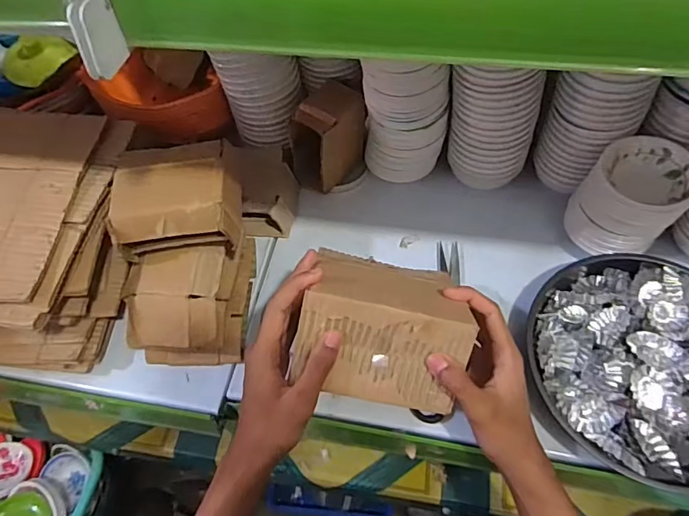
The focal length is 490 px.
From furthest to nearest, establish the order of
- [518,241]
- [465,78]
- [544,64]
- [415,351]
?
[518,241] → [465,78] → [415,351] → [544,64]

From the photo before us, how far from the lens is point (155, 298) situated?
17.41 inches

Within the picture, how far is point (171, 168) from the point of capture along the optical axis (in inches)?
16.99

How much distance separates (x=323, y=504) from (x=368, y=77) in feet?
2.275

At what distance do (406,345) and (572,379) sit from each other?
0.172 m

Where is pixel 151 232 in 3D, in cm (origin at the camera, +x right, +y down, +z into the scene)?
(-16.9, -2.2, 42.8)

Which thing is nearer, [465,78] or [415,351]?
[415,351]

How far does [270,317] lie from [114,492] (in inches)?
25.19

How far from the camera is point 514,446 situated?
378 mm

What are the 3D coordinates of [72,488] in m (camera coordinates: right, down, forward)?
(-0.405, 0.344, 0.726)

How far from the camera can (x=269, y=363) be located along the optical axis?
367mm

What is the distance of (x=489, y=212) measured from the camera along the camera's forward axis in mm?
586

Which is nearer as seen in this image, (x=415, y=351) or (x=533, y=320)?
(x=415, y=351)

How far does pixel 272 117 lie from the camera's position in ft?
1.873

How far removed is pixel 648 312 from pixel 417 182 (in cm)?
28.6

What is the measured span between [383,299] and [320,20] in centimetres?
20.1

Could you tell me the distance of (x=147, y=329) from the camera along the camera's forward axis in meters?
0.447

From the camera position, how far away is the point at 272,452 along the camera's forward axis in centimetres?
36.3

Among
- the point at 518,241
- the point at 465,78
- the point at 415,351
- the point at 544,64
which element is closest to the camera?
the point at 544,64

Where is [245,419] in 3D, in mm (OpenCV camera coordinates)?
(-77, 125, 378)

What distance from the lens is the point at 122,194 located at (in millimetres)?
428

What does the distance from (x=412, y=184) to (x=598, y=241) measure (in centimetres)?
21.9

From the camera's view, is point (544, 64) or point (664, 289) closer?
point (544, 64)
